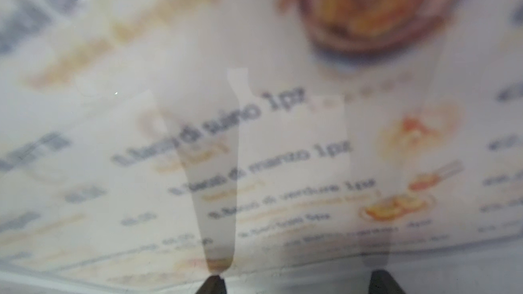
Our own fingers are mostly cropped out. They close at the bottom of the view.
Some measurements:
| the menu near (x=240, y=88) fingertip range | 3 inches |
